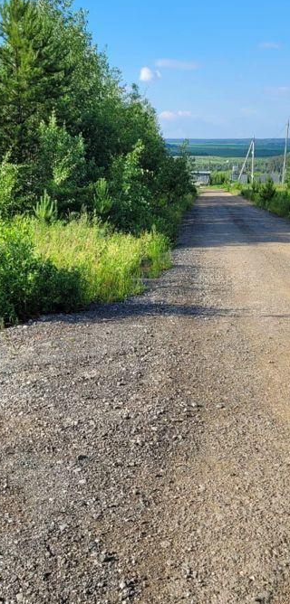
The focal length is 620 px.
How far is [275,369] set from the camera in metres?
6.05

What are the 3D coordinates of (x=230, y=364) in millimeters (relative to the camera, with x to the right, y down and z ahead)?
(851, 625, 6175)

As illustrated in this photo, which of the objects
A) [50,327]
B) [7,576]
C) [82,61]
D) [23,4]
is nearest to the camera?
[7,576]

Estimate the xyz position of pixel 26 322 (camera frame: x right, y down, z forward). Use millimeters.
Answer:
(-1477, 254, 7660)

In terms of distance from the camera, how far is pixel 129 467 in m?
3.86

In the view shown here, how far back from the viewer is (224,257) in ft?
52.5

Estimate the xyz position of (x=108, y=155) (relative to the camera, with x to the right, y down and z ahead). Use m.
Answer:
(-1.38, -5.50, 22.97)

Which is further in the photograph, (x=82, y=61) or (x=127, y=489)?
(x=82, y=61)

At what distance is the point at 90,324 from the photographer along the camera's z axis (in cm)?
777

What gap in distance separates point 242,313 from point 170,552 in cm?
602

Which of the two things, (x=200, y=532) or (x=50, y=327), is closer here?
(x=200, y=532)

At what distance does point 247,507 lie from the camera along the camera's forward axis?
11.1 ft

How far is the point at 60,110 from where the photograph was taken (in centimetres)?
2155

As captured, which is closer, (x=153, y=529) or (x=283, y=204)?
(x=153, y=529)

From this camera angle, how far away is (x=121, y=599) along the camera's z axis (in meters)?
2.60

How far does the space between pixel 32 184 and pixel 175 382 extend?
561 inches

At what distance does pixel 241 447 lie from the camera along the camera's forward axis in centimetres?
421

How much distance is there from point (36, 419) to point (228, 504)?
5.61 feet

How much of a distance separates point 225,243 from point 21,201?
7.17 m

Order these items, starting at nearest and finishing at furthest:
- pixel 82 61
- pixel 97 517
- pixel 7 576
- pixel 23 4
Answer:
pixel 7 576 < pixel 97 517 < pixel 23 4 < pixel 82 61

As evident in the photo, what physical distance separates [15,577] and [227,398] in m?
2.81

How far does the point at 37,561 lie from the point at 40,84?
20.2 m

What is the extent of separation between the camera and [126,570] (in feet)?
9.22
